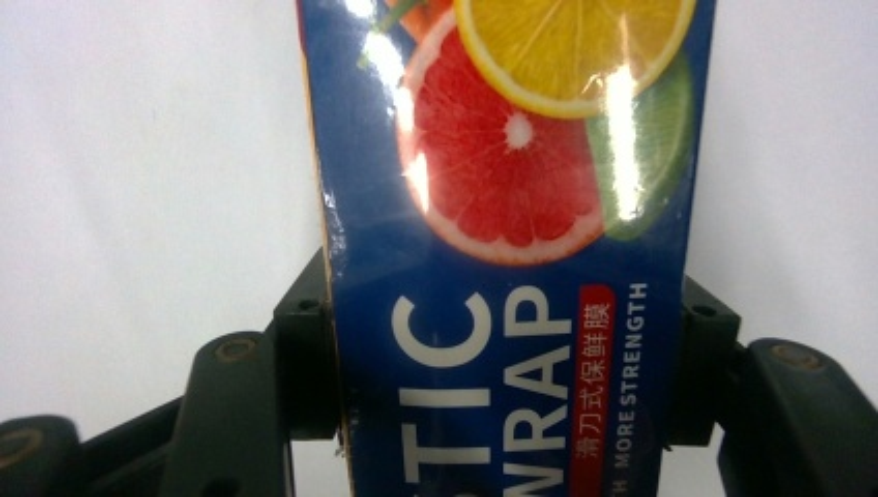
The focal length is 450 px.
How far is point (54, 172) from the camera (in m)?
0.17
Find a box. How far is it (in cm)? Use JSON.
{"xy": [508, 112], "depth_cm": 5.2}
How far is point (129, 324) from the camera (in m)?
0.18
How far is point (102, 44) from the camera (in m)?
0.17
